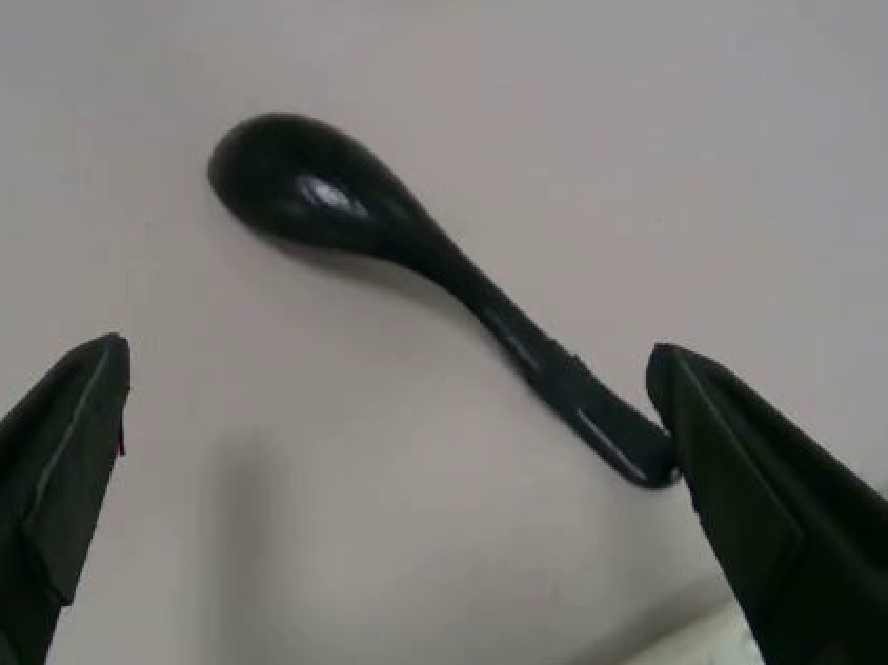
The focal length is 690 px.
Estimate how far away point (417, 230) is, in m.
0.208
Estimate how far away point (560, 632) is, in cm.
20.5
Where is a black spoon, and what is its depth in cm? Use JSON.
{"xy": [299, 182], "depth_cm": 20.4}
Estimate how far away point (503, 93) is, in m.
0.262
